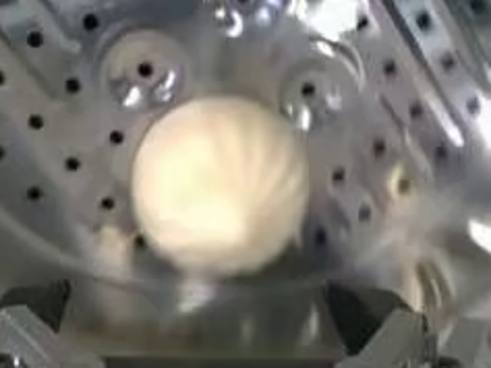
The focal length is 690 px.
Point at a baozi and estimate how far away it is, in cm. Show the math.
Pixel: (218, 178)
Edge pixels: (131, 187), (307, 187)
Apparent size = 307 - 131 = 176 px
True size: about 7.0 cm
Depth = focal length * true size / apparent size = 690 * 7.0 / 176 = 27.4 cm
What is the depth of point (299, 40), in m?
0.286
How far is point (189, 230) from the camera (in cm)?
26.9
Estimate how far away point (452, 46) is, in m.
0.292
